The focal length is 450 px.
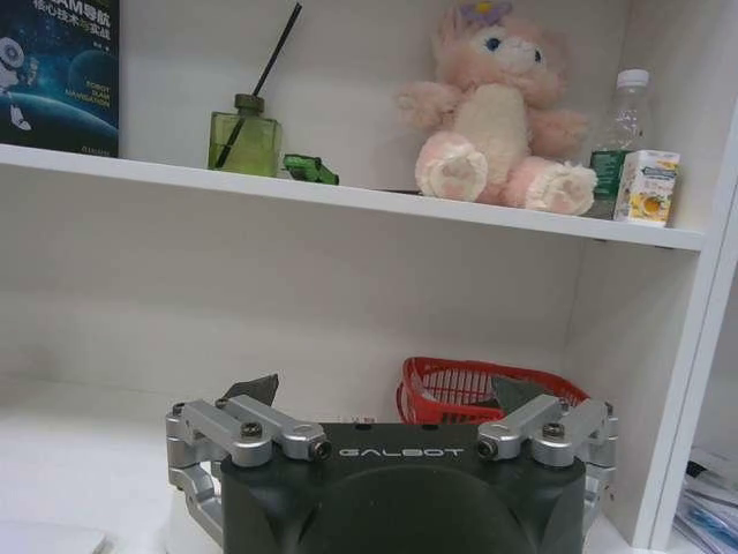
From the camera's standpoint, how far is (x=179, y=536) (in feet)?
1.18

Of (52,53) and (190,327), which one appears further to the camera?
(190,327)

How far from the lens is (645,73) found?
49.9 cm

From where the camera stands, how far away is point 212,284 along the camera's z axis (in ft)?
2.26

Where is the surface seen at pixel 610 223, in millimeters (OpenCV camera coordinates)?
(239, -55, 436)

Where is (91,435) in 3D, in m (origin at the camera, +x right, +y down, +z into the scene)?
(-0.351, 0.201, 0.575)

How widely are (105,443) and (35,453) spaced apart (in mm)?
72

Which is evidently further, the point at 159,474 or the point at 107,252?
the point at 107,252

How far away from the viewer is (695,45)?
48.6cm

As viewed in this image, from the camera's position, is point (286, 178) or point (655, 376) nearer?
point (655, 376)

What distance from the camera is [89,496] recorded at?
0.46 meters

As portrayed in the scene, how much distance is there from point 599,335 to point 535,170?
0.26 meters

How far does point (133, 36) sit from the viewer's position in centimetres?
63.3

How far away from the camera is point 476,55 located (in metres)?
0.55

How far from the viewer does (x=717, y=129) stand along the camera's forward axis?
0.44 m

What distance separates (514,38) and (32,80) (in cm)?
57.9

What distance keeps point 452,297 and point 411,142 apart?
0.24m

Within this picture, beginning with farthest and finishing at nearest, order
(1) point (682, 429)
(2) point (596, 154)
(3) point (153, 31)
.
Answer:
(3) point (153, 31), (2) point (596, 154), (1) point (682, 429)

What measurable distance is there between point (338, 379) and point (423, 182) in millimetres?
364

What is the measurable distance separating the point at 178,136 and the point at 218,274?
20.9 centimetres

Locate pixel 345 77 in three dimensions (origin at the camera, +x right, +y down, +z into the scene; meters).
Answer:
(-0.028, -0.290, 0.644)

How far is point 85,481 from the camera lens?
19.11 inches

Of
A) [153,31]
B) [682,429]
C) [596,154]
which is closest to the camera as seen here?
[682,429]
